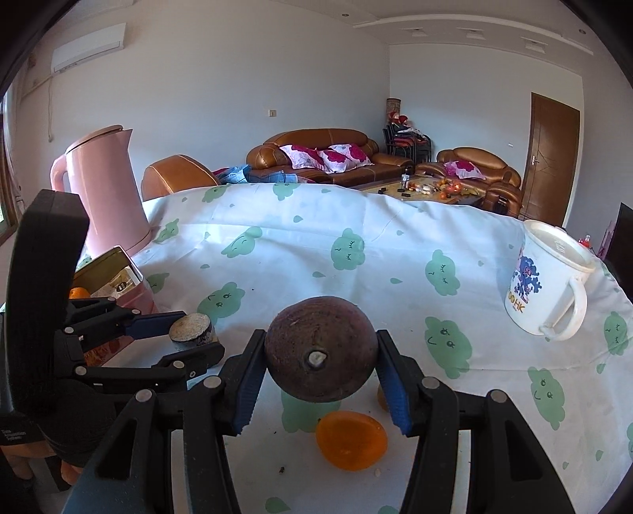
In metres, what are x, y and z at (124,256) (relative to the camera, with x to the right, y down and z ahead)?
(-0.273, -0.023, 0.260)

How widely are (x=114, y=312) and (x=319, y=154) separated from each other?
2.642 metres

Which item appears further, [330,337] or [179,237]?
[179,237]

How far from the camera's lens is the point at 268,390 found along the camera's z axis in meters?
0.154

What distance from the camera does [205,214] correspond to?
1.195 ft

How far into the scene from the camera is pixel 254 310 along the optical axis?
8.74 inches

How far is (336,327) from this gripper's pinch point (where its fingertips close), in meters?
0.040

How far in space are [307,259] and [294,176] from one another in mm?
1385

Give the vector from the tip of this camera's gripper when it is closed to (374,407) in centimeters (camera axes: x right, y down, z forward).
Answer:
(3.6, 5.4, 1.3)

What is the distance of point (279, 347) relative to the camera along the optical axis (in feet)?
0.306

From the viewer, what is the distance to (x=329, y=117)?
2.932m

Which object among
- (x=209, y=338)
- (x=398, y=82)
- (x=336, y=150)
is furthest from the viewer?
(x=398, y=82)

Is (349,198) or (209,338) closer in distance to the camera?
(209,338)

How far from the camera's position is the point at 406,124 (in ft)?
11.157

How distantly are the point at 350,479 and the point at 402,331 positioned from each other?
0.424 feet

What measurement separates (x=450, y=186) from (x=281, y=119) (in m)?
2.083

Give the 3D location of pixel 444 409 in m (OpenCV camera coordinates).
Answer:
(0.038, 0.041, 0.057)

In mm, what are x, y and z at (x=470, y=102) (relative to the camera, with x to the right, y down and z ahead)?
(2387, -2691, 2561)

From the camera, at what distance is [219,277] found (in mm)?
268

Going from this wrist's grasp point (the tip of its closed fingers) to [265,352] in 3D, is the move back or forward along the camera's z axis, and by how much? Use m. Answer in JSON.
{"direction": "back", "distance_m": 0.028}

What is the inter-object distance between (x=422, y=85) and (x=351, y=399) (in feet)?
15.326

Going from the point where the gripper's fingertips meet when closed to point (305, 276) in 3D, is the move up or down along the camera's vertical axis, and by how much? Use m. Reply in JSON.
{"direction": "up", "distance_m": 0.032}

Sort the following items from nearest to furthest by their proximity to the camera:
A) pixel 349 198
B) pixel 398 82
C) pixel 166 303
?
1. pixel 166 303
2. pixel 349 198
3. pixel 398 82

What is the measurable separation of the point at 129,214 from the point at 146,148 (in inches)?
85.78

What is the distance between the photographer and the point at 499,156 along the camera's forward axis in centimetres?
265.6

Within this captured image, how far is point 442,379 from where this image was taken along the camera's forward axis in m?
0.153
